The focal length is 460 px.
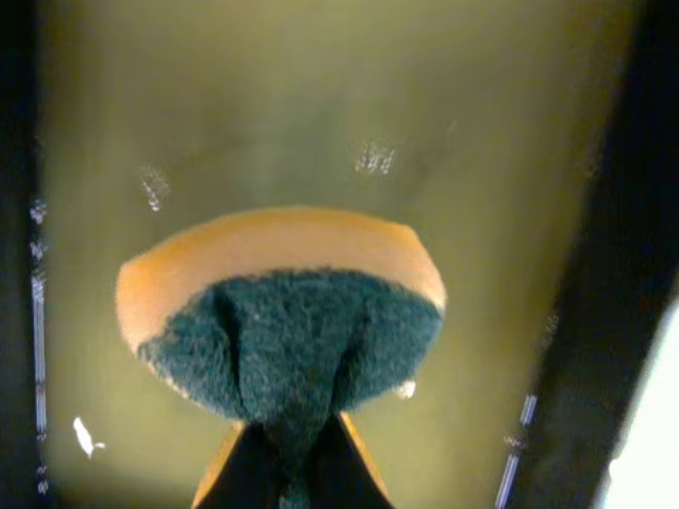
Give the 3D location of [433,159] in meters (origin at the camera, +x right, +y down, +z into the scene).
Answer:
(0.029, -0.030, 0.145)

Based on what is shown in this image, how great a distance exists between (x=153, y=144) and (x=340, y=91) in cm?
6.3

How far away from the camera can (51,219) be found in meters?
0.151

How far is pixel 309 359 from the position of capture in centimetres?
7.6

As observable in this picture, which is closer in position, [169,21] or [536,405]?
[169,21]

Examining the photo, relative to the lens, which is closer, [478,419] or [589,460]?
[589,460]

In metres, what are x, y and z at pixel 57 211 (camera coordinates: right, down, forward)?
(-0.098, -0.015, 0.151)

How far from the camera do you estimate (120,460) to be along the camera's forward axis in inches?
6.82

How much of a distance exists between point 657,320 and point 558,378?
0.040 meters

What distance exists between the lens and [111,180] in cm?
14.8

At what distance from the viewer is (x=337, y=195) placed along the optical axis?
0.488 ft

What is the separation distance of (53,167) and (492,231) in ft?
0.483

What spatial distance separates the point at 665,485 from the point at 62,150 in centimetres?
23.7

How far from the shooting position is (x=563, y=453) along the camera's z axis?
14.6cm

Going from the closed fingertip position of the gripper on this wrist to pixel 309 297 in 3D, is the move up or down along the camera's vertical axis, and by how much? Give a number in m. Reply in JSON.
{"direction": "up", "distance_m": 0.027}

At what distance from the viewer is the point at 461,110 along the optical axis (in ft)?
0.466

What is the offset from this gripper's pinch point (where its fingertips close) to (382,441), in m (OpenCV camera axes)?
(0.025, 0.034, 0.074)

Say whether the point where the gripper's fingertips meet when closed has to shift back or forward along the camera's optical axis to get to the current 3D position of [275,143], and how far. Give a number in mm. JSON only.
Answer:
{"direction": "forward", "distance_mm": 50}

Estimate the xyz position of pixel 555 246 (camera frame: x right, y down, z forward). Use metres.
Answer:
(0.068, -0.002, 0.151)

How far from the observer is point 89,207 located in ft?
0.494

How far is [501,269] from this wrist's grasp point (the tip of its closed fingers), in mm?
89

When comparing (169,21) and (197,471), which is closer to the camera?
(169,21)

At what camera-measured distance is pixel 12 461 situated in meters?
0.157

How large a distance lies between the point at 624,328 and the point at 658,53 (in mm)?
74

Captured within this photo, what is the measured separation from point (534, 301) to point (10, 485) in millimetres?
197
